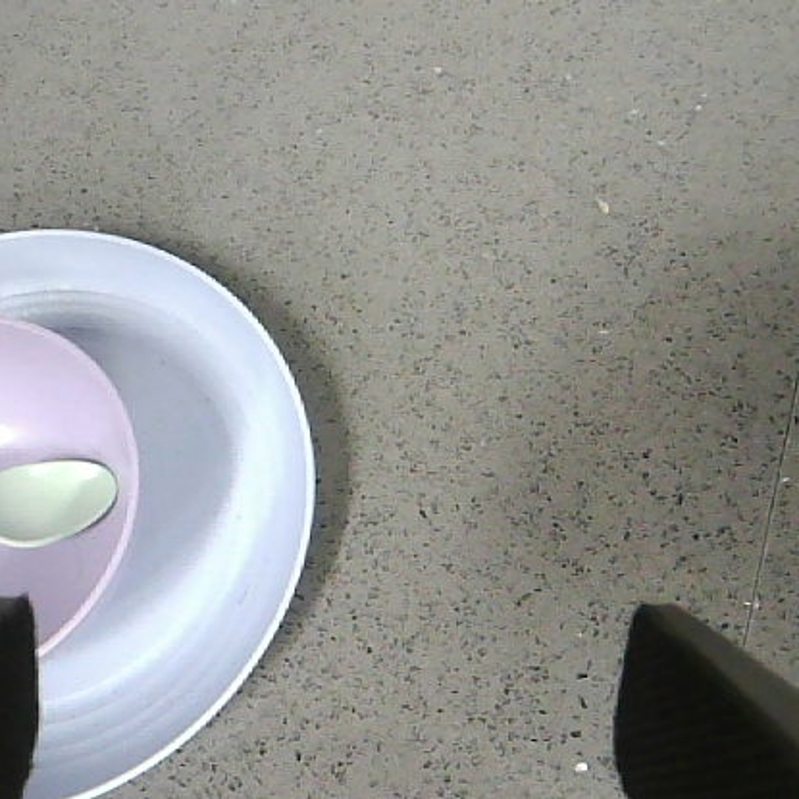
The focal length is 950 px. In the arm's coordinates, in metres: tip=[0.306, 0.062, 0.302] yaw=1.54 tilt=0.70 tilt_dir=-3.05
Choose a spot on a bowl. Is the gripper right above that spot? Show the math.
Bowl: at (189, 611)
Where the gripper would land: (386, 722)
Offset right in the picture ≈ -0.072 m
Offset up in the picture ≈ 0.039 m
Picture right, in the arm's axes = (cos(yaw), sin(yaw)) = (cos(1.54), sin(1.54)) = (0.031, 1.000)
Picture up, in the arm's axes = (-sin(yaw), cos(yaw)) = (-1.000, 0.031)
Move = offset right · picture right + offset up · picture up = -0.072 · (0.031, 1.000) + 0.039 · (-1.000, 0.031) = (-0.041, -0.071) m
Target = tip + move = (0.306, 0.062) + (-0.041, -0.071) = (0.265, -0.009) m
Distance to move = √((-0.041)² + (-0.071)²) = 0.082 m
Lined up (within 0.02 m)? 0.082 ≥ 0.02, so no
